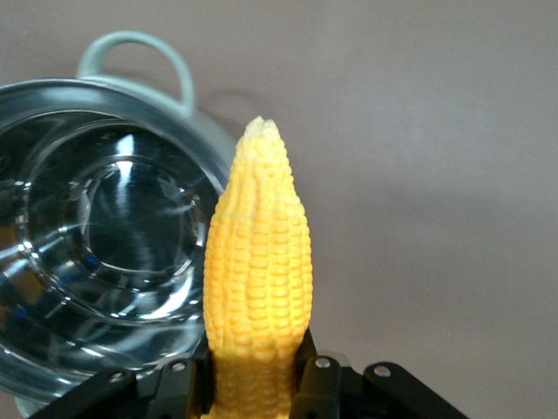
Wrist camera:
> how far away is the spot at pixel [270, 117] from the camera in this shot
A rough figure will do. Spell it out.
Thirty-four centimetres.
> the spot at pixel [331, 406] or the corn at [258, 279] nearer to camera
The spot at pixel [331, 406].
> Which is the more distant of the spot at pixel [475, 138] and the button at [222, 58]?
Not in this picture.
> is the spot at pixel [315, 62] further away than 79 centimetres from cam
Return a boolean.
False
